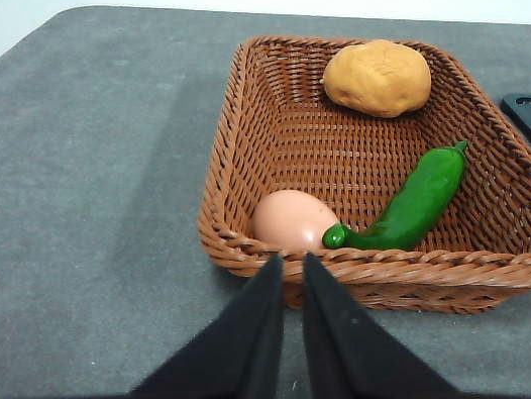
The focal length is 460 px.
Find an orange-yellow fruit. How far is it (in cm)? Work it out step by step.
Location: (377, 77)
Opposite edges: (328, 62), (430, 93)
Span in the image = √((430 − 328)² + (93 − 62)²) = 107 px
Physical span ≈ 9.3 cm
Distance from the camera = focal length × physical span ÷ span in the image = 460 × 9.3 ÷ 107 = 40.0 cm
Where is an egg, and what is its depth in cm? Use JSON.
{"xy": [295, 220], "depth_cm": 24.0}
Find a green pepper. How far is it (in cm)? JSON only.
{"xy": [412, 203], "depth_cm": 27.6}
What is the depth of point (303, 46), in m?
0.430
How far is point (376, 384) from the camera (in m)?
0.068
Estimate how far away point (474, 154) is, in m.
0.320
